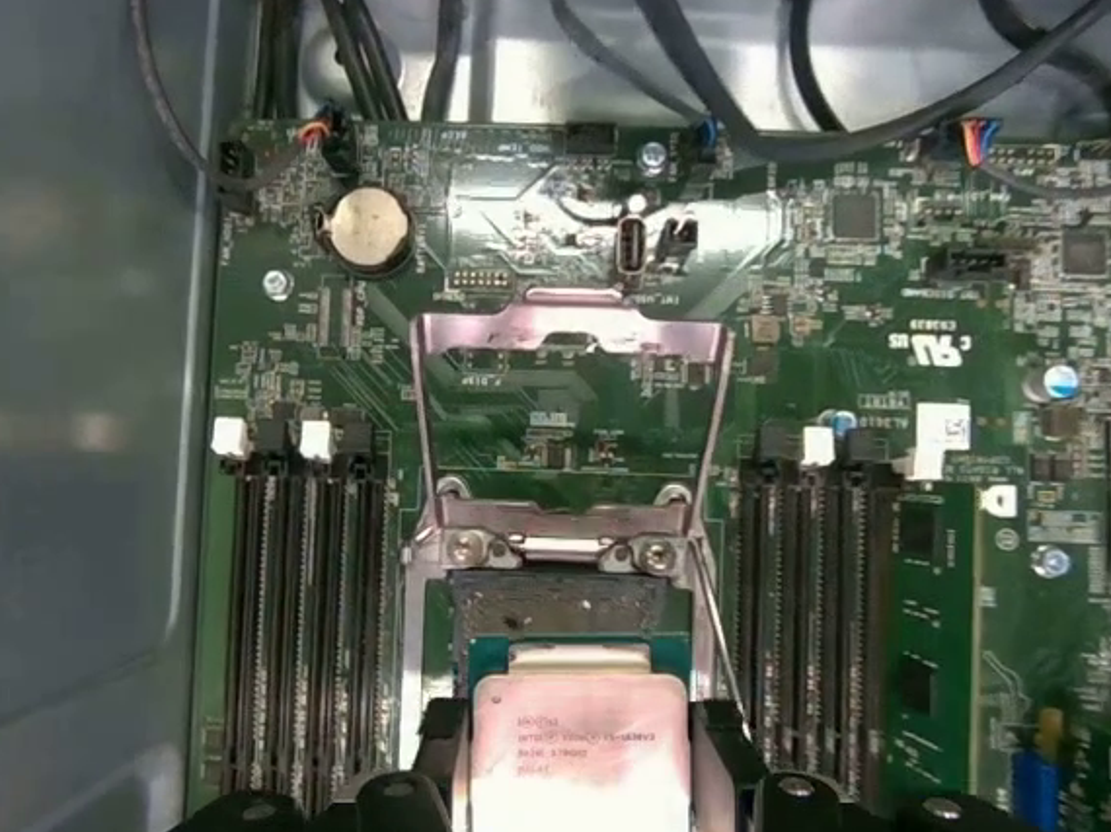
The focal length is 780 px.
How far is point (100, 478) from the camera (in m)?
0.155
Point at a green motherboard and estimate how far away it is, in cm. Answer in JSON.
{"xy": [922, 595], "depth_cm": 16.9}
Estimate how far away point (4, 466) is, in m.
0.127
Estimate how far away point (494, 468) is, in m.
0.193
